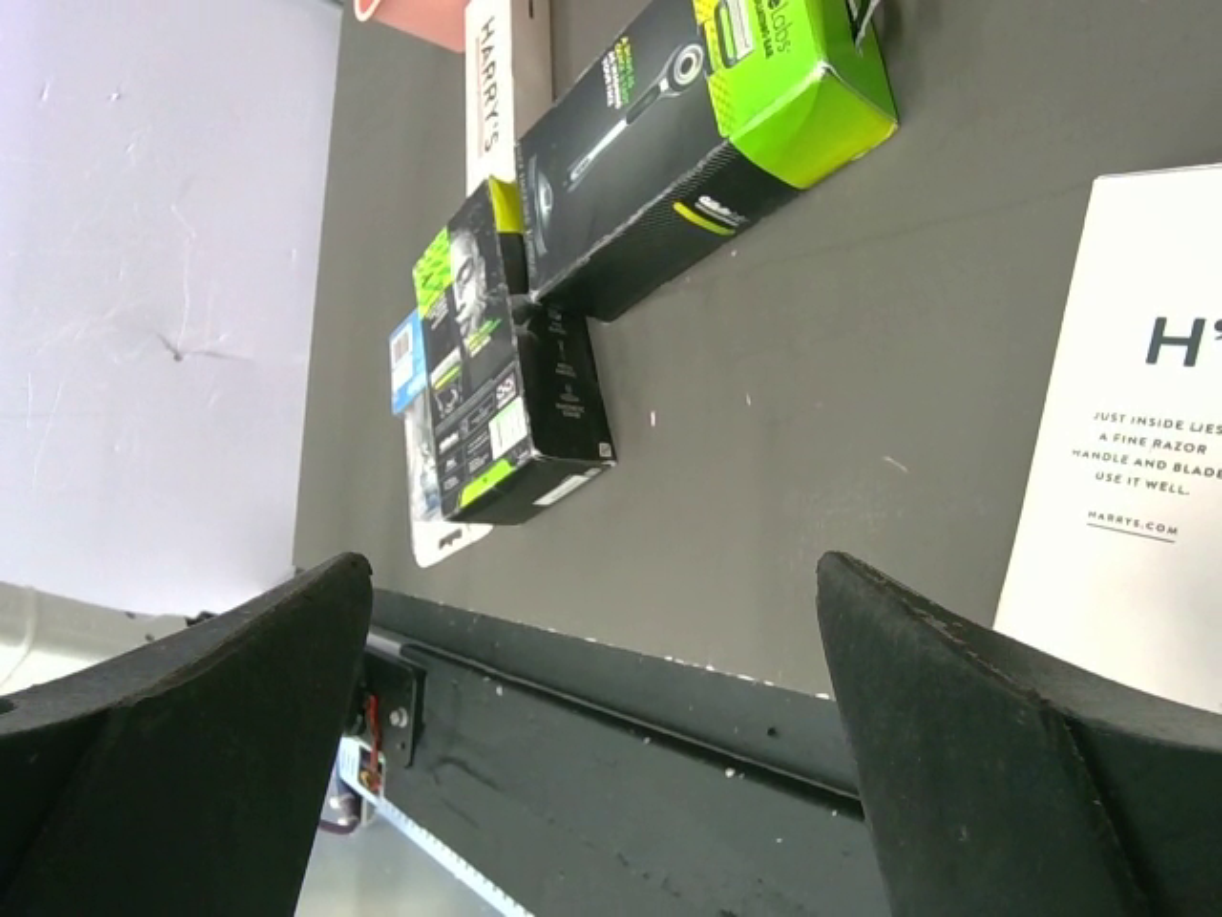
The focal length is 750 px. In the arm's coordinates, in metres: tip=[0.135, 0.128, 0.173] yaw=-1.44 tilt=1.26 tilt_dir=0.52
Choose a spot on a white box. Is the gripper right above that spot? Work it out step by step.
White box: at (1114, 581)
Where the gripper would land: (971, 587)
Gap right in the image ≈ 0.053 m
Gap up in the image ≈ -0.001 m
Image right, in the arm's axes = (cos(yaw), sin(yaw)) = (cos(-1.44), sin(-1.44)) = (0.130, -0.991)
Image up, in the arm's axes = (-sin(yaw), cos(yaw)) = (0.991, 0.130)
Move = gap right × image right + gap up × image up = 0.053 × (0.130, -0.991) + (-0.001) × (0.991, 0.130) = (0.006, -0.053) m
Target = tip + move = (0.135, 0.128) + (0.006, -0.053) = (0.141, 0.075) m
Length of the move = √(0.006² + (-0.053)²) = 0.053 m
Lined up (within 0.02 m)? 0.053 ≥ 0.02, so no
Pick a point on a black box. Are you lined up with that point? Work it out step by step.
Black box: at (520, 415)
Where the gripper would land: (971, 587)
Gap right in the image ≈ -0.194 m
Gap up in the image ≈ 0.091 m
Image right, in the arm's axes = (cos(yaw), sin(yaw)) = (cos(-1.44), sin(-1.44)) = (0.130, -0.991)
Image up, in the arm's axes = (-sin(yaw), cos(yaw)) = (0.991, 0.130)
Move = gap right × image right + gap up × image up = -0.194 × (0.130, -0.991) + 0.091 × (0.991, 0.130) = (0.065, 0.204) m
Target = tip + move = (0.135, 0.128) + (0.065, 0.204) = (0.200, 0.332) m
Length of the move = √(0.065² + 0.204²) = 0.214 m
Lined up (within 0.02 m)? 0.214 ≥ 0.02, so no
